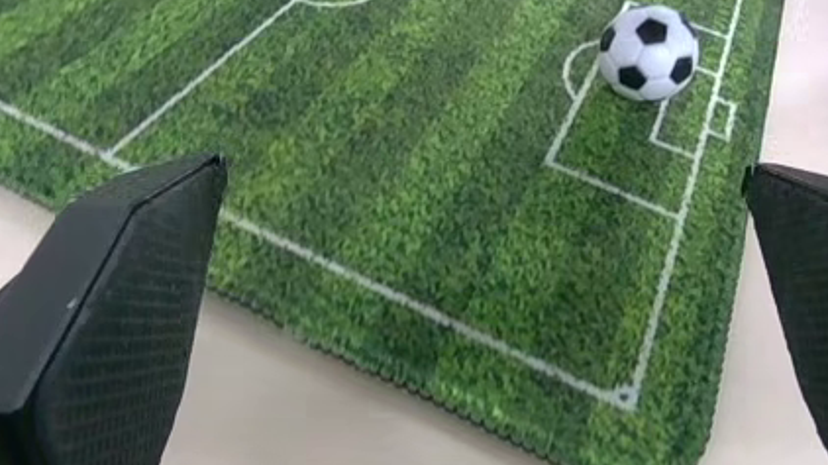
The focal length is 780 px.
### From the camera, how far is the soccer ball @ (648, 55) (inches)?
approximately 6.8 inches

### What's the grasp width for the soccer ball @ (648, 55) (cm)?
approximately 2.2 centimeters

